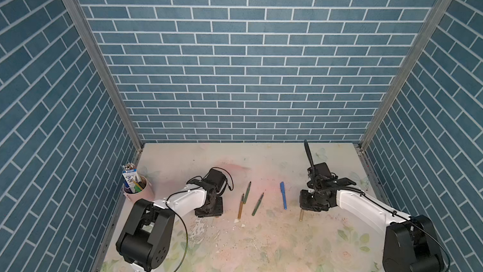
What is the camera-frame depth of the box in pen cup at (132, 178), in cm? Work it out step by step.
Edges: (126, 163), (137, 192)
Actual size: about 11.6 cm
Size in pixels = sqrt((137 - 126)^2 + (192 - 163)^2) = 31 px
Focal length: about 240 px
Distance = focal length * actual size / size in pixels = 240 * 11.6 / 31 = 89.8 cm
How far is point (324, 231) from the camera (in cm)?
93.6
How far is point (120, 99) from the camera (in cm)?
104.2
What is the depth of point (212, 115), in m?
1.128
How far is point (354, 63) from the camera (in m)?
0.939
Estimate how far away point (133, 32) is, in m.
0.848
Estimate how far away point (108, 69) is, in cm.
95.0
